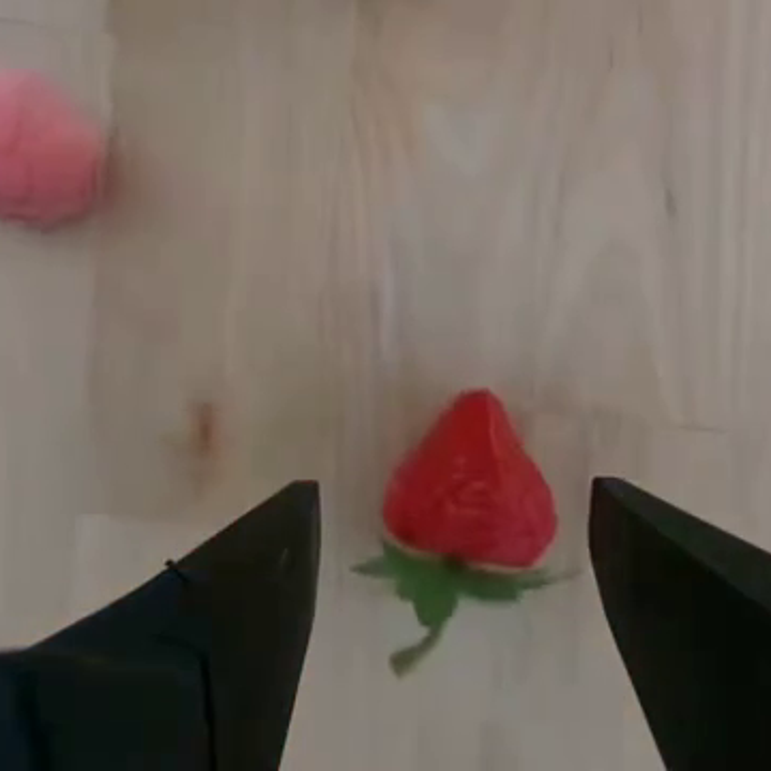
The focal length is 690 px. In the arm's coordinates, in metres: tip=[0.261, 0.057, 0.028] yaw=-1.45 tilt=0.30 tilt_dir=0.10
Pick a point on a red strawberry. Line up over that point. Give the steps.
Red strawberry: at (470, 482)
Going straight down, the gripper lands at: (447, 492)
Offset right in the picture ≈ 0.003 m
Offset up in the picture ≈ 0.002 m
Picture right, in the arm's axes = (cos(yaw), sin(yaw)) = (cos(-1.45), sin(-1.45)) = (0.121, -0.993)
Picture up, in the arm's axes = (-sin(yaw), cos(yaw)) = (0.993, 0.121)
Move = offset right * picture right + offset up * picture up = 0.003 * (0.121, -0.993) + 0.002 * (0.993, 0.121) = (0.002, -0.003) m
New position = tip + move = (0.261, 0.057) + (0.002, -0.003) = (0.263, 0.054) m
Length of the move = sqrt(0.002^2 + (-0.003)^2) = 0.004 m
Lined up before moving (within 0.02 m)? 0.004 < 0.02, so yes
